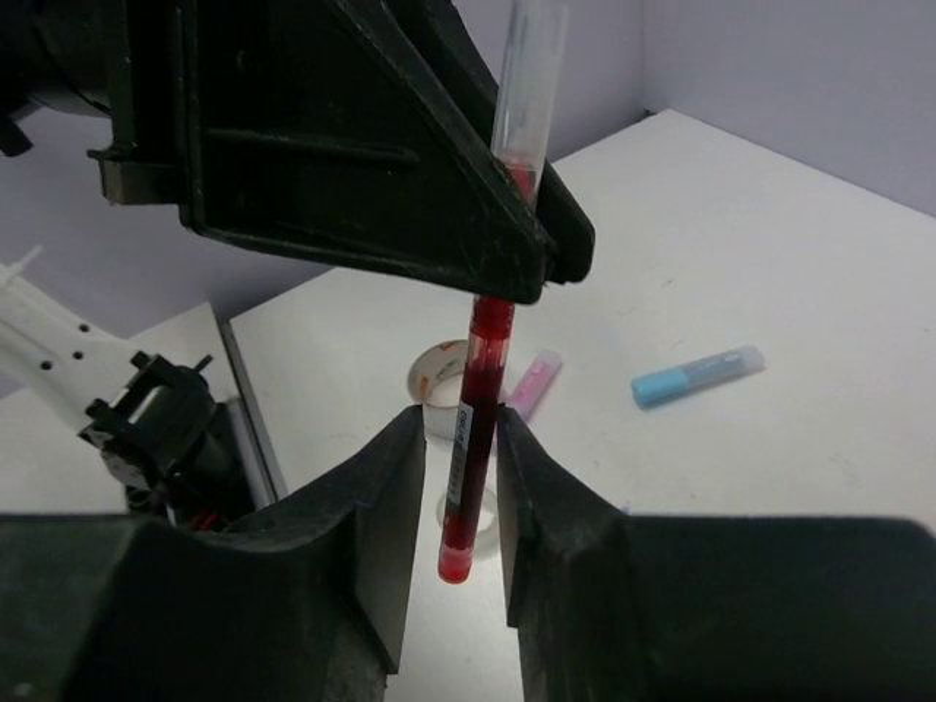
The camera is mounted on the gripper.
For alignment with the blue pen, the direction of travel is right.
The remaining forward travel before the fingers are even with the blue pen is 0.21 meters.
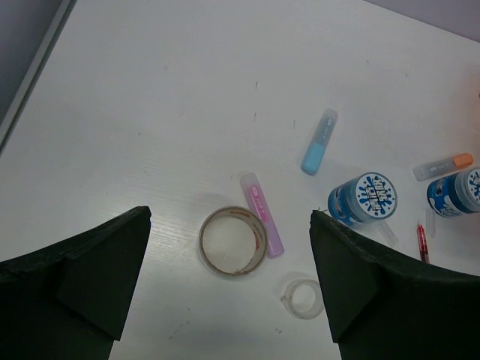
For alignment with the red pen, the direction of travel is right.
The remaining forward travel before the fingers are even with the red pen is 0.15 meters.
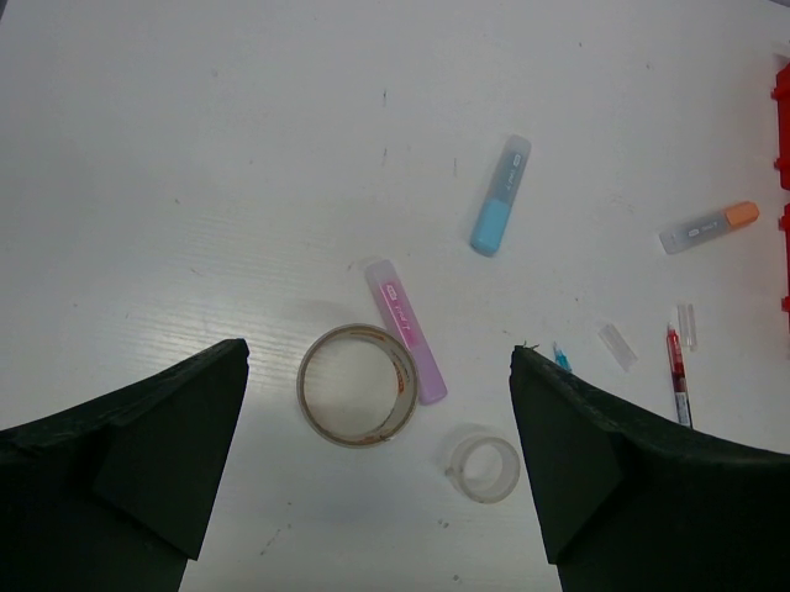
For alignment with the red pen, the direction of travel is right.
The remaining forward travel before the fingers are even with the red pen is 0.17 meters.
